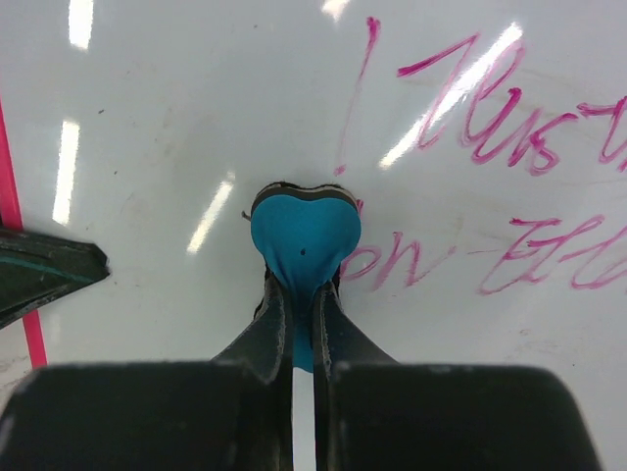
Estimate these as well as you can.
How much distance separates the camera from the spot at (531,438)? 3.1 centimetres.
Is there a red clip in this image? No.
Tell me the distance between the camera and the spot at (172,85). 12.8 centimetres.
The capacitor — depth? I'd need a view that shows the capacitor, and this one doesn't.
Where in the image can you see a blue eraser? (305,234)
